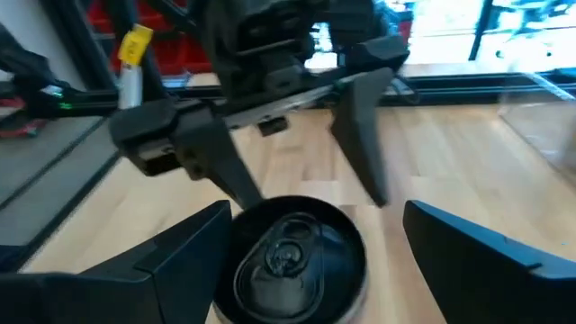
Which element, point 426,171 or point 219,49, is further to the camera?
point 426,171

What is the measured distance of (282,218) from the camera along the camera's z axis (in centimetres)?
14.6

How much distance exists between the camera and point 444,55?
2.577m

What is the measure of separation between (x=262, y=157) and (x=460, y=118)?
1.009 feet

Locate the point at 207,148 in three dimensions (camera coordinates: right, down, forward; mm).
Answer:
(-44, -8, 150)

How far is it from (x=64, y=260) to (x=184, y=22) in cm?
34.2

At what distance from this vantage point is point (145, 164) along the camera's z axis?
0.547 ft

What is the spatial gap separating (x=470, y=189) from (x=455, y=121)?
15.3 cm

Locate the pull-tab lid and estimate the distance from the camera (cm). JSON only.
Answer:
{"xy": [290, 259], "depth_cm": 13.2}

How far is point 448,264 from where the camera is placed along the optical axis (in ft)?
0.265

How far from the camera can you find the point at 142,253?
0.066 metres

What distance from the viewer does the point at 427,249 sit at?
0.091 m

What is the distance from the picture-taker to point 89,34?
2.168m

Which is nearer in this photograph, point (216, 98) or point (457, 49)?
point (216, 98)

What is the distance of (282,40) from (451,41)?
10.148 ft

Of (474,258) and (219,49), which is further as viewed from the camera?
(219,49)

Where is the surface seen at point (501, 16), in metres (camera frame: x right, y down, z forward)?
(1.892, -1.334, 2.641)

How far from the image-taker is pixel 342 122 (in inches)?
7.53
